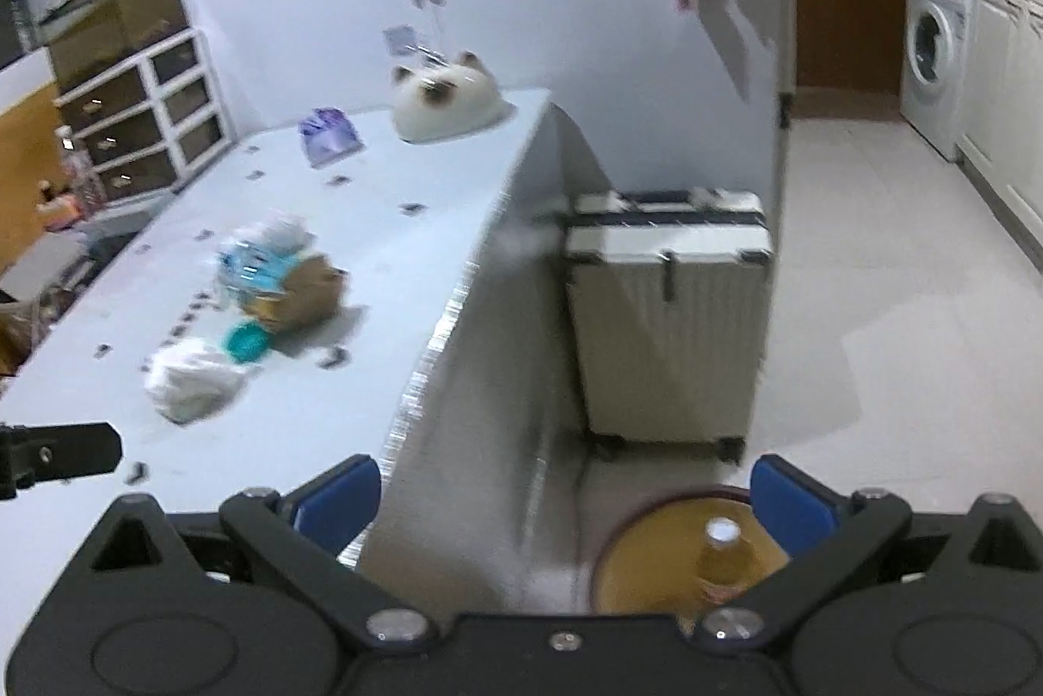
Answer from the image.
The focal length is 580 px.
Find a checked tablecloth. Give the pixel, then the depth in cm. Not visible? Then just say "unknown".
unknown

To pick up the white suitcase, how wide is it across in cm? Roughly is fine. Use a full sentence. Not visible? Then just say "unknown".
Side to side, the width of the white suitcase is about 34 cm.

depth from camera for the bottle at column 719, row 554
(in cm) Roughly is fine. Use a full sentence. Not visible? Then just say "unknown".
The camera depth at the bottle at column 719, row 554 is 59 cm.

